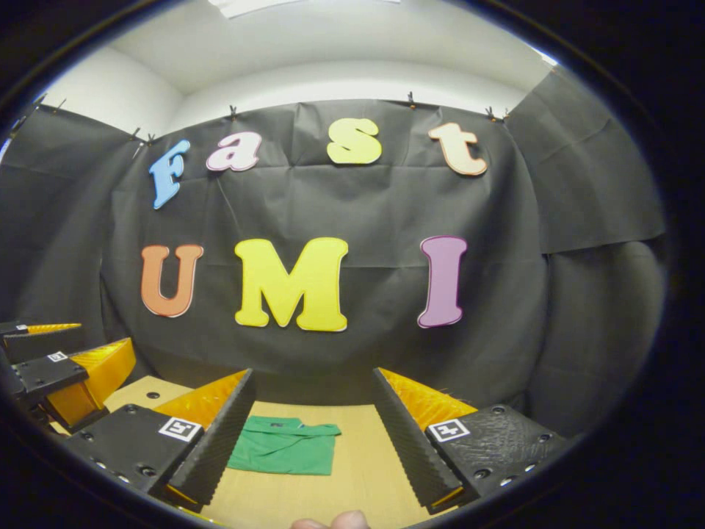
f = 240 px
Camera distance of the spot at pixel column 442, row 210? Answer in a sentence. In camera coordinates, the spot at pixel column 442, row 210 has a depth of 76.8 centimeters.
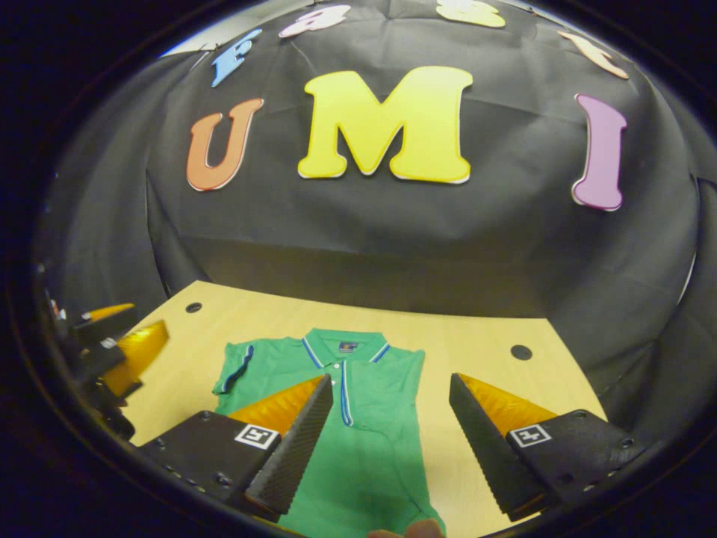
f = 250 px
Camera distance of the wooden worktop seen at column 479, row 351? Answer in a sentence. In camera coordinates, the wooden worktop seen at column 479, row 351 has a depth of 42.3 centimeters.
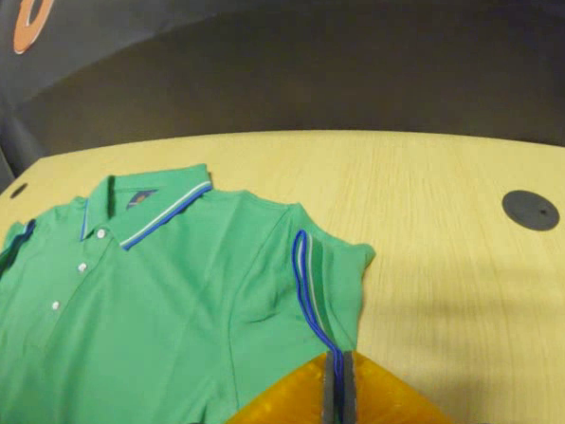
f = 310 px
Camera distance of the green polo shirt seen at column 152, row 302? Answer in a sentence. In camera coordinates, the green polo shirt seen at column 152, row 302 has a depth of 18.8 centimeters.
